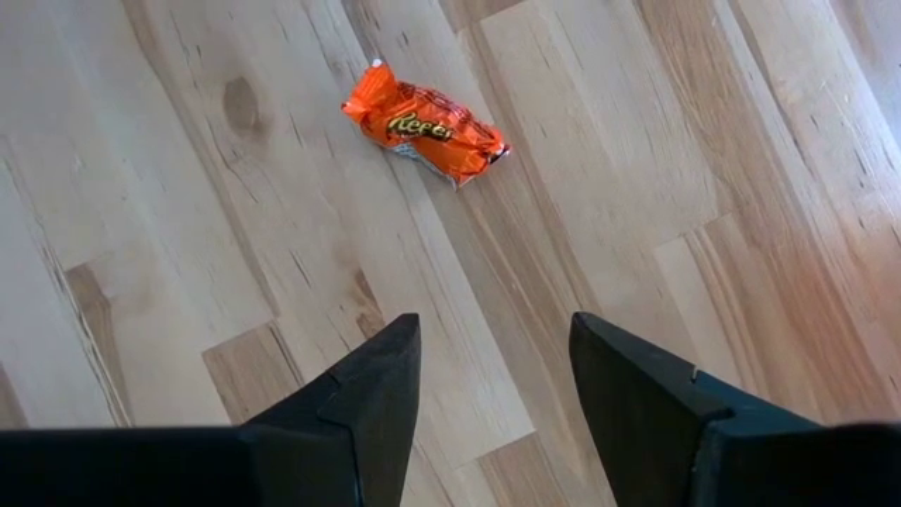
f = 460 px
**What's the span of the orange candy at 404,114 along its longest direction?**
7.0 cm.

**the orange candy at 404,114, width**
3.1 cm.

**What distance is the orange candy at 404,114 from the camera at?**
20.5 cm.

